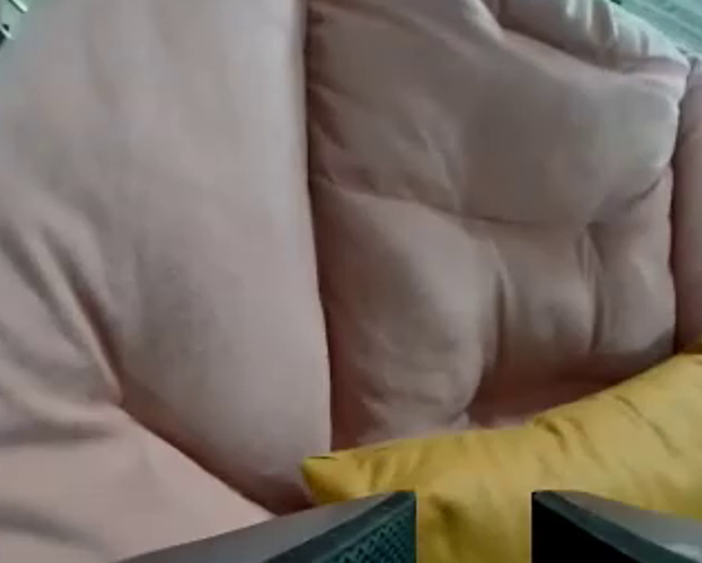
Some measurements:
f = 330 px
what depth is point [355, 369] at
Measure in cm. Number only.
20.4
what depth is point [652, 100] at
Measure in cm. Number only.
19.2
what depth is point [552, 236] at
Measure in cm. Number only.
23.5
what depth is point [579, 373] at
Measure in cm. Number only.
24.0
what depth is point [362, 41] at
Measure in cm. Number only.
18.4
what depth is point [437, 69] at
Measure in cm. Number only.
18.6
